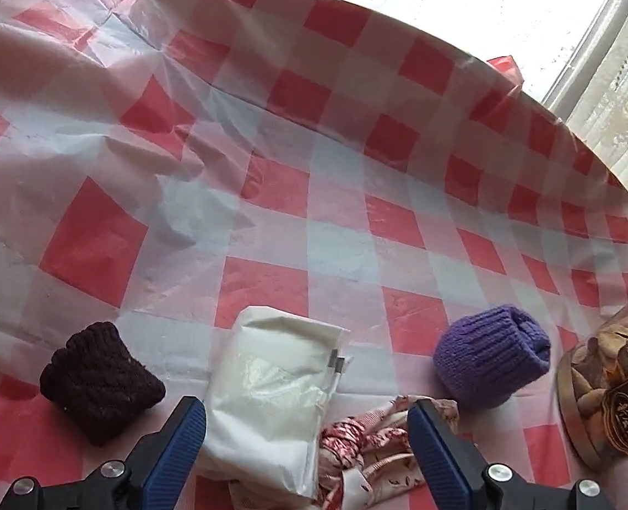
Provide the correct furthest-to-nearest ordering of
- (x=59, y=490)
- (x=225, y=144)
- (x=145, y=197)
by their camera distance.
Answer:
(x=225, y=144)
(x=145, y=197)
(x=59, y=490)

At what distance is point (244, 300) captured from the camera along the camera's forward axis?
0.657ft

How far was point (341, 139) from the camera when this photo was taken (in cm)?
34.0

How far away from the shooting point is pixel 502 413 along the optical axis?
20.0cm

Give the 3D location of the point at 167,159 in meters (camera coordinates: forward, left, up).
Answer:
(0.214, 0.099, 0.069)

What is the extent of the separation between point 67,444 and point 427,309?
0.249 meters

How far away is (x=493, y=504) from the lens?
0.054 m

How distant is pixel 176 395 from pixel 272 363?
5.6cm

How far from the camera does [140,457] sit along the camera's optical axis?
0.067m

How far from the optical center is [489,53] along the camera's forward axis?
1.165 feet

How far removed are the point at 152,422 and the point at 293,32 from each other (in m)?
0.354

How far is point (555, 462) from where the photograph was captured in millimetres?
180

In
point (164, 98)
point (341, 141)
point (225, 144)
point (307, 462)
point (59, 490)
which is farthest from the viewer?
point (341, 141)

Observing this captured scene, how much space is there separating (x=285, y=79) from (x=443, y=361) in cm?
29.0

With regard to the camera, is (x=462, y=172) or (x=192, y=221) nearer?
(x=192, y=221)

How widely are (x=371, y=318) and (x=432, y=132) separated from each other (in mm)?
255

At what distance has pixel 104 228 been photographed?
16.6 centimetres

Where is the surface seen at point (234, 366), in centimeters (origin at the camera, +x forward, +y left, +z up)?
(13.6, 3.4, -4.7)

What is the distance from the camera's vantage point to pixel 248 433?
0.374 feet

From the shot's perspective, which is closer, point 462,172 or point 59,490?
point 59,490

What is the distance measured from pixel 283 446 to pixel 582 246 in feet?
1.712

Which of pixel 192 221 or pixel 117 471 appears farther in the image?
pixel 192 221

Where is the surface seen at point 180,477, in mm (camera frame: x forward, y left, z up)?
(74, 37, -60)
